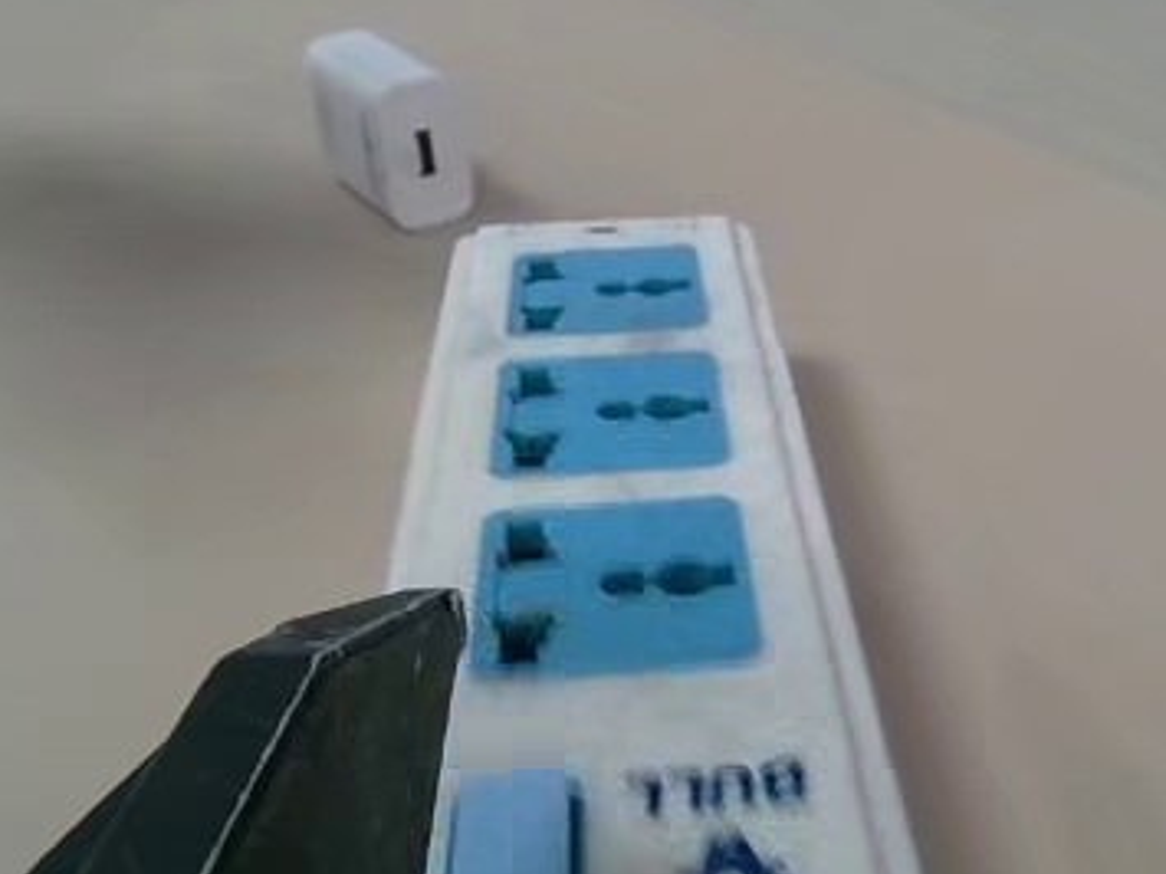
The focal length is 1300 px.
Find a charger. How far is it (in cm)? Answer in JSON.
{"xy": [395, 129], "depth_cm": 31.2}
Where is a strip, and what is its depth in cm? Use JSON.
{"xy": [628, 537], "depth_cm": 17.2}
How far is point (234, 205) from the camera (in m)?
0.33
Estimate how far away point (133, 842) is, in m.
0.06
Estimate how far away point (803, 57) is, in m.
0.44
